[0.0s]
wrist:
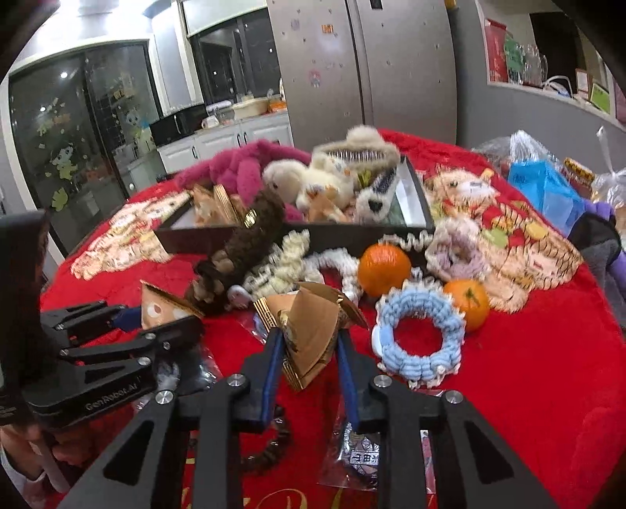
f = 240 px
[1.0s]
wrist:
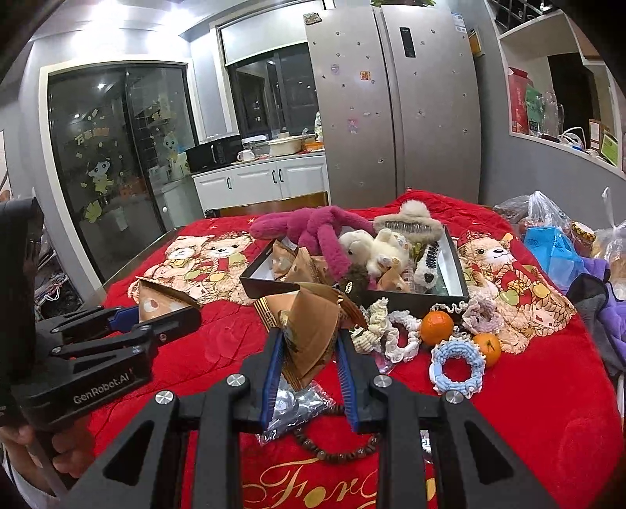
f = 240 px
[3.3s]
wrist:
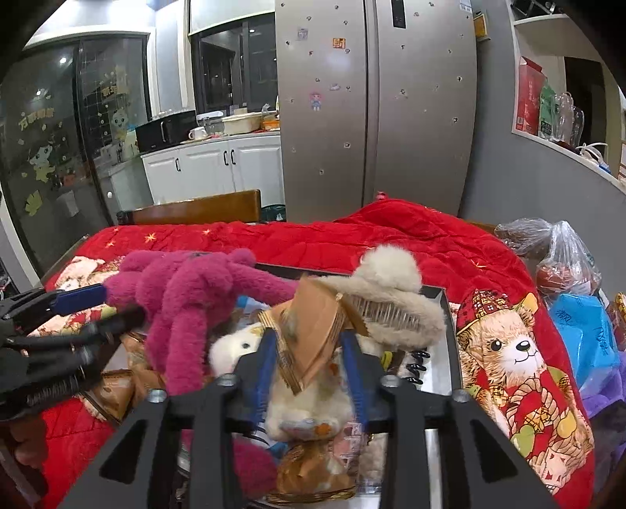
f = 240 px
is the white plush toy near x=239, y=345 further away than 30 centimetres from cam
Nope

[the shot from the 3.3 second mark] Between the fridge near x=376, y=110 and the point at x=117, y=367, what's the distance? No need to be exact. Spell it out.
One hundred twelve centimetres

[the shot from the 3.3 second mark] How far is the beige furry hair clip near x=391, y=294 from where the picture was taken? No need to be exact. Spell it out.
Seventeen centimetres

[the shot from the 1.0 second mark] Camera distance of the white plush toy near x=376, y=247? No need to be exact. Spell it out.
Thirty-three centimetres

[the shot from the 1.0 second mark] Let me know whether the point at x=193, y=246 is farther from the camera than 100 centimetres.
Nope

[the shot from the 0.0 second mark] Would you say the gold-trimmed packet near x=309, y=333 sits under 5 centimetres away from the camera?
Nope

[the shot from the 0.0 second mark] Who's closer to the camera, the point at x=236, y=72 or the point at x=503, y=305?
The point at x=503, y=305

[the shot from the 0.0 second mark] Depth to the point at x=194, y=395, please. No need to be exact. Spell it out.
Seven centimetres

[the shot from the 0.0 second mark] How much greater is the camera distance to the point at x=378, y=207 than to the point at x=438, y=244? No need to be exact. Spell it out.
Five centimetres

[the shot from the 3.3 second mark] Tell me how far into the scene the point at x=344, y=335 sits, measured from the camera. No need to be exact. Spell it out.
Eleven centimetres

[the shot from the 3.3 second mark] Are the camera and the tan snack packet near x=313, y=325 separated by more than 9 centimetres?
Yep

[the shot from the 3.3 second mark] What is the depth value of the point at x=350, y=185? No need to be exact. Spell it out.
One hundred seven centimetres

